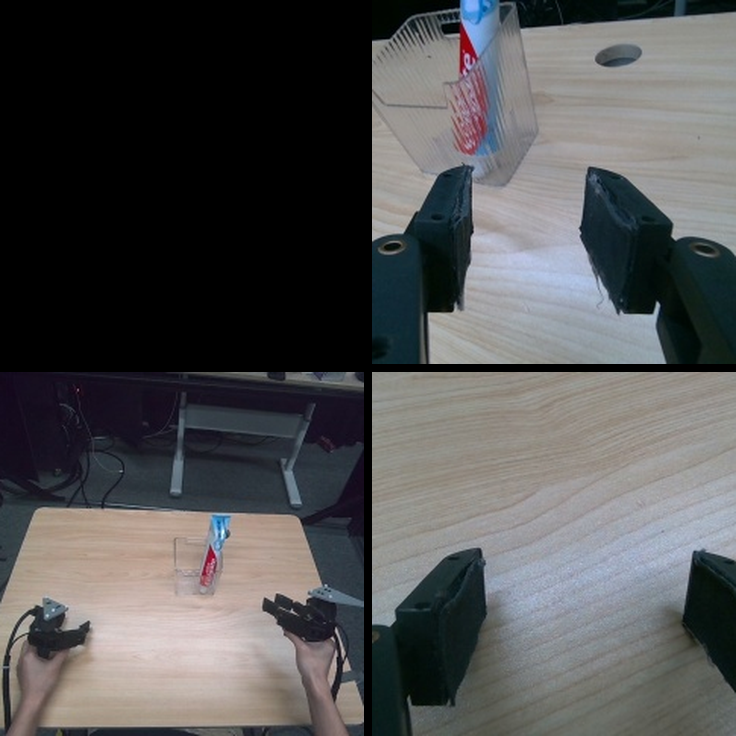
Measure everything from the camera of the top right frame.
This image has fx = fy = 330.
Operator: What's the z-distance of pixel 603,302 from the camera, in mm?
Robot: Roughly 199mm.
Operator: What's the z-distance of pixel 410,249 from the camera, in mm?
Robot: Roughly 64mm.
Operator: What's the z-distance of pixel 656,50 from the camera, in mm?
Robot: Roughly 376mm.
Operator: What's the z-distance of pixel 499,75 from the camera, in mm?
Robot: Roughly 232mm.
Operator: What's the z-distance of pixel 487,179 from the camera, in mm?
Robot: Roughly 273mm.
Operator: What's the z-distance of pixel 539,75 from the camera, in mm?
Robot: Roughly 389mm.
